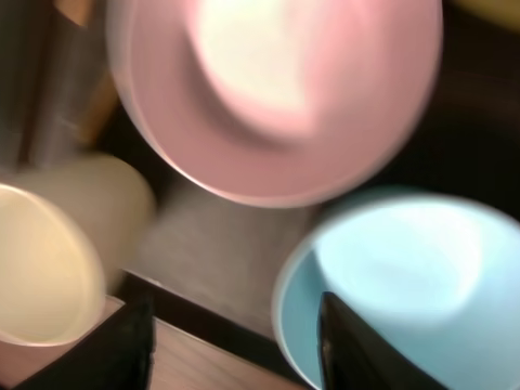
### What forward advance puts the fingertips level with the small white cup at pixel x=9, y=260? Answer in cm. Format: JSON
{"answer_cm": 5.8}

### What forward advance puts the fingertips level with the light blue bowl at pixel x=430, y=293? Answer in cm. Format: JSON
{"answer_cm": 8.4}

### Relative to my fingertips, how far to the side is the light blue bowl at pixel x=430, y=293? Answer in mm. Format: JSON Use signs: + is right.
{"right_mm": 111}

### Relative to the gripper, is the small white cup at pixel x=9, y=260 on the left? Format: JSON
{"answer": true}

